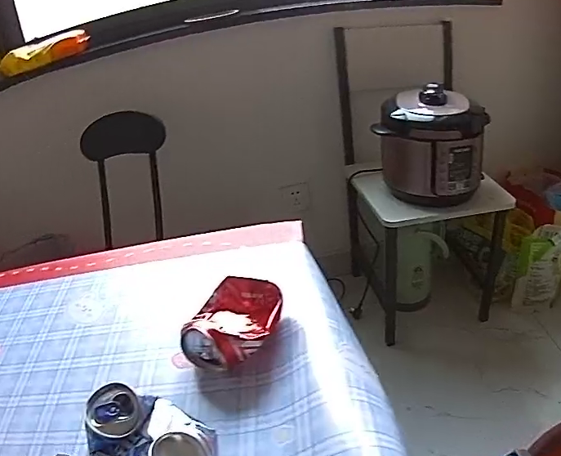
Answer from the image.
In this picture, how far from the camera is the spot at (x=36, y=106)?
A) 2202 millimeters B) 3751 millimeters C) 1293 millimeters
C) 1293 millimeters

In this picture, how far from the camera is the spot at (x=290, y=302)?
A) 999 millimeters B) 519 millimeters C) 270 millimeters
B) 519 millimeters

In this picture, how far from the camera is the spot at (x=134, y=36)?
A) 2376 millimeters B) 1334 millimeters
B) 1334 millimeters

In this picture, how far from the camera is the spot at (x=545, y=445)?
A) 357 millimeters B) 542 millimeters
A) 357 millimeters

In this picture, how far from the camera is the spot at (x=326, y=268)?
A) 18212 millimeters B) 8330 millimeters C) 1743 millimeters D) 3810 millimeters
C) 1743 millimeters

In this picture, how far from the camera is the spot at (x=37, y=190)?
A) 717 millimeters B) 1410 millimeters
B) 1410 millimeters

